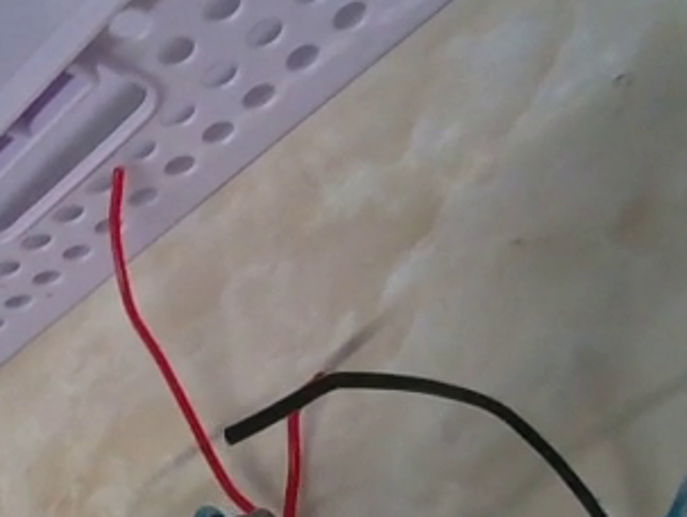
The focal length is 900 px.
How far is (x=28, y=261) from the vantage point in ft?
0.824

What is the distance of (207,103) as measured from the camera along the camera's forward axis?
0.223m

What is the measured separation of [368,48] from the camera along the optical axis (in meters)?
0.233

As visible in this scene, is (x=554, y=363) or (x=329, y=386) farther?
(x=329, y=386)

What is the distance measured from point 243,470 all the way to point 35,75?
11.2cm

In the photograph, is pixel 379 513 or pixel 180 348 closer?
pixel 379 513

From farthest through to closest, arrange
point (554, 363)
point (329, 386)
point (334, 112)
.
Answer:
1. point (334, 112)
2. point (329, 386)
3. point (554, 363)

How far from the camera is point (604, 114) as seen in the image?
0.201 metres

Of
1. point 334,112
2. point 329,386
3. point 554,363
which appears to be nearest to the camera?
point 554,363

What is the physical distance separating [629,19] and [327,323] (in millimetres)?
95

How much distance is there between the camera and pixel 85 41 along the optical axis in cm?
17.7

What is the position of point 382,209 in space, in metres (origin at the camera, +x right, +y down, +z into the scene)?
(0.009, -0.012, 0.227)

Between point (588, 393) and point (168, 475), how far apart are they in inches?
4.69

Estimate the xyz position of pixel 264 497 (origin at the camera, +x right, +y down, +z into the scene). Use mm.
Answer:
(-20, 61, 225)

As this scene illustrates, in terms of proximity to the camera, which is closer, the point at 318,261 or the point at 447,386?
the point at 447,386

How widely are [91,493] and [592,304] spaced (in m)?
0.158

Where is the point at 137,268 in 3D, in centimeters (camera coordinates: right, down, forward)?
(-6.4, 0.3, 27.4)

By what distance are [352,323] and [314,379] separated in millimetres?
17

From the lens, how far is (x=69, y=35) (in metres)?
0.179

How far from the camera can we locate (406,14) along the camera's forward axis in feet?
0.748

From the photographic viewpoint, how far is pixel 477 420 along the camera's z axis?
0.198 meters

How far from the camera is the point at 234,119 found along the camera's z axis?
0.766 feet

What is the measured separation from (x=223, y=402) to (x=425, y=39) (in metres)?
0.107
